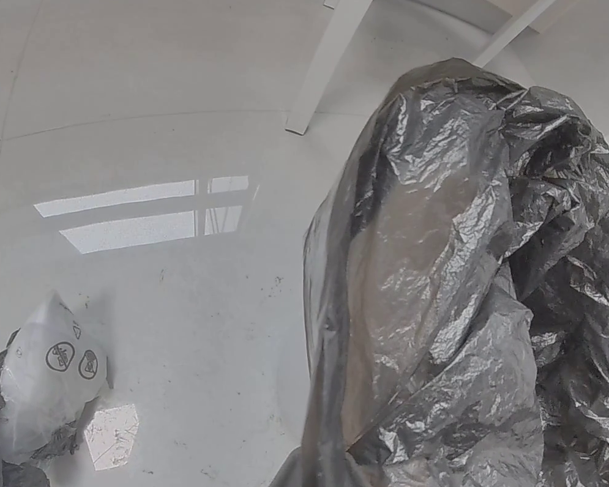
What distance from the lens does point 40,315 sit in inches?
7.39

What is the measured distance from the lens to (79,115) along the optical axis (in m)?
0.335

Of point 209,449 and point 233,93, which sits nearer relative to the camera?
point 209,449

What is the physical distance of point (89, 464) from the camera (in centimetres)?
21.5

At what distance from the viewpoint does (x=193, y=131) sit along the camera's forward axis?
37.5 cm

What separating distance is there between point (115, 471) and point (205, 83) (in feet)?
1.536

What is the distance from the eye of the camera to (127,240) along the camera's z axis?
0.306 metres

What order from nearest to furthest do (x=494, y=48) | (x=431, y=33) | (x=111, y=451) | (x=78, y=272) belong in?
1. (x=111, y=451)
2. (x=78, y=272)
3. (x=494, y=48)
4. (x=431, y=33)

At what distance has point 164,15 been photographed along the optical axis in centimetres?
43.6

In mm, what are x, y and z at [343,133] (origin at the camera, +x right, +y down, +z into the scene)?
(56, -162, 453)

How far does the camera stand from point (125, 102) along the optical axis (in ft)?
1.181

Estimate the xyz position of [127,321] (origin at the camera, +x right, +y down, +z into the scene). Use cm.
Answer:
(-17.3, 7.2, 27.7)

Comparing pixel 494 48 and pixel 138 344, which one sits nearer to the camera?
pixel 138 344

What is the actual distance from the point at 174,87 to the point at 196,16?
6.93 inches

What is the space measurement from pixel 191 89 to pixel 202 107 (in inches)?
1.43

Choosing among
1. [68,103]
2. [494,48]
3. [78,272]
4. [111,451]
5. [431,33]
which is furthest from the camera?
[431,33]

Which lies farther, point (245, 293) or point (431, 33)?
point (431, 33)

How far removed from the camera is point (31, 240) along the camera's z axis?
0.271 m

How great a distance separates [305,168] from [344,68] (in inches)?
9.36

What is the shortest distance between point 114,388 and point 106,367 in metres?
0.023

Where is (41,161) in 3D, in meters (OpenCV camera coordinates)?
(-0.300, -0.103, 0.301)

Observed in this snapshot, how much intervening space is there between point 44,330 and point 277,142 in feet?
1.085

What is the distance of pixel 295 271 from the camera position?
13.94 inches
